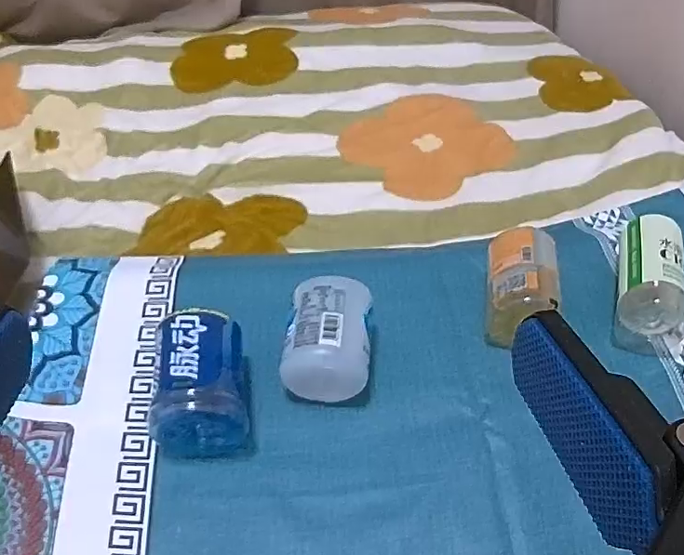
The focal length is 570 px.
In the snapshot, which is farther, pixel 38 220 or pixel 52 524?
pixel 38 220

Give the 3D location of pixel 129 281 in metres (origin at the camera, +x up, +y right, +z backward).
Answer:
(-0.008, -0.183, -0.479)

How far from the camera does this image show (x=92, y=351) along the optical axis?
0.426 metres

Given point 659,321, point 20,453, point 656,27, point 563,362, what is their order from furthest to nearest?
point 656,27, point 659,321, point 20,453, point 563,362

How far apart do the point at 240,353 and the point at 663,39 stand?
1.141 metres

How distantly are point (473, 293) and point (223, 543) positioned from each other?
27.8 centimetres

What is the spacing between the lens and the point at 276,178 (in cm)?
86.8

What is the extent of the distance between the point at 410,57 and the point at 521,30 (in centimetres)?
35.5

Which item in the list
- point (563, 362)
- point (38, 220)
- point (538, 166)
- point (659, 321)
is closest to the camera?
point (563, 362)

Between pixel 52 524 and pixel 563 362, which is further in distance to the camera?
pixel 52 524

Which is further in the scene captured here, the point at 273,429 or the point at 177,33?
the point at 177,33

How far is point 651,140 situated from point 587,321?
1.876 ft

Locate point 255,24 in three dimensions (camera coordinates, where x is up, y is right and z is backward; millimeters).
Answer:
(575, -193, -1209)

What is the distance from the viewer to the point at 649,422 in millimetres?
83

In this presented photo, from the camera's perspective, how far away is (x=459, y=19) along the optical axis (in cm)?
125.7

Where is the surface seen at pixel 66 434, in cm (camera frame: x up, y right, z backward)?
(-12.3, -19.2, -37.4)

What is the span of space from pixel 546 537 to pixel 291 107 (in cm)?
83.7

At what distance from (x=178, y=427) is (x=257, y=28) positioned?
104.9cm

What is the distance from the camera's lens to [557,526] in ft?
1.107

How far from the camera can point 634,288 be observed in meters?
0.410

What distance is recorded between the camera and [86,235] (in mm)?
781

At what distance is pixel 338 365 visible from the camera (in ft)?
1.218

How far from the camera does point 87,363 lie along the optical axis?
16.47 inches
